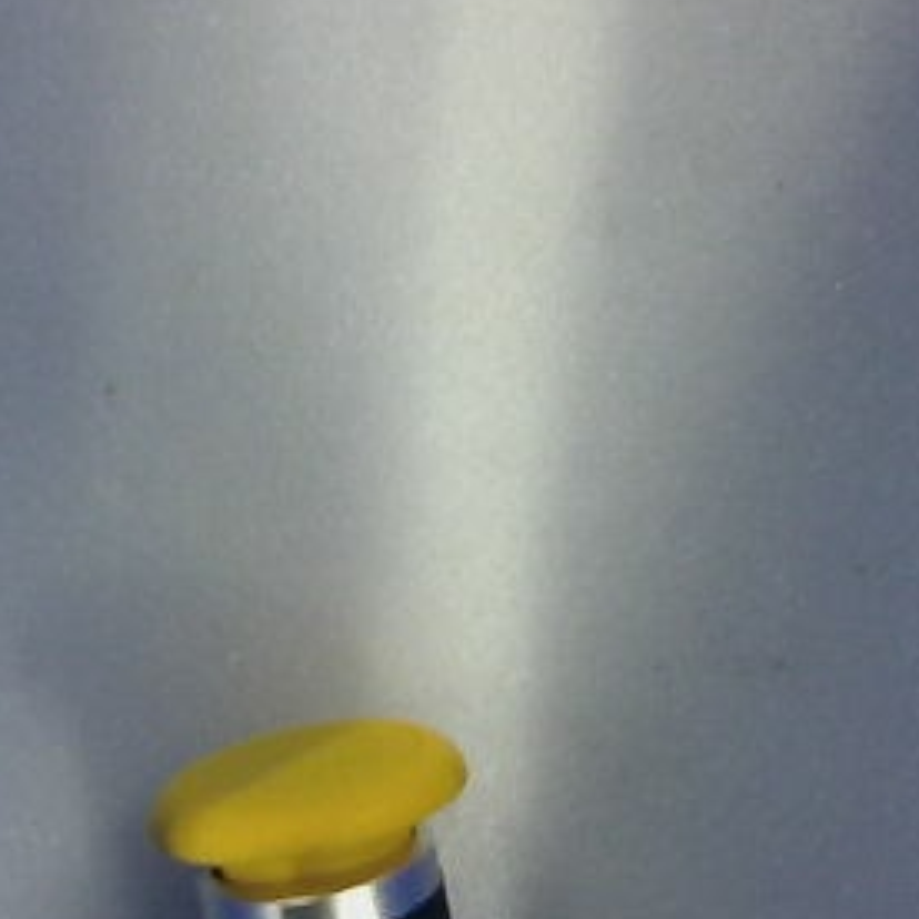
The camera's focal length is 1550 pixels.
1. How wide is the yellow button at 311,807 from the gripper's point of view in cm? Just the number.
3.7
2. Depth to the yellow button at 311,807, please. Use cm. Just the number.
17.7
